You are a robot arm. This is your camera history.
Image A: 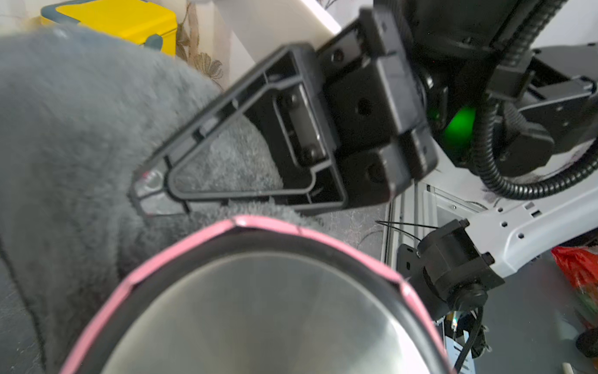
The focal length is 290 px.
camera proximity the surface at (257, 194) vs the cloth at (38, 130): cloth at (38, 130)
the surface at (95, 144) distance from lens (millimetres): 74
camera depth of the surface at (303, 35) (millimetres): 128
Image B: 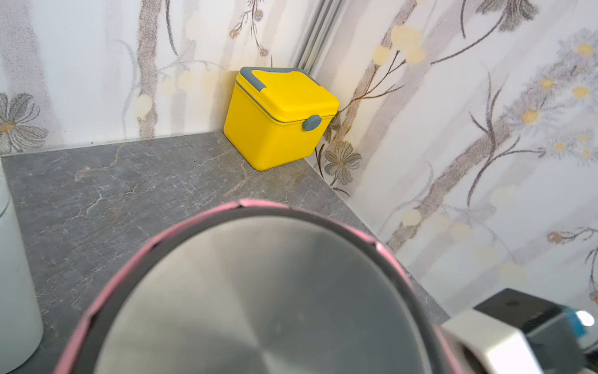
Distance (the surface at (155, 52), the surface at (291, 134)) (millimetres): 297
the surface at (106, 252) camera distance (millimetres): 363
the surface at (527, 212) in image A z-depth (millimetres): 351
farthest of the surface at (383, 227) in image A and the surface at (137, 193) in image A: surface at (383, 227) in image A
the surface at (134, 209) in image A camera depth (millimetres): 75
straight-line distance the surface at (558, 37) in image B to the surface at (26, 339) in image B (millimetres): 765
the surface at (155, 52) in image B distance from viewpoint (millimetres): 483
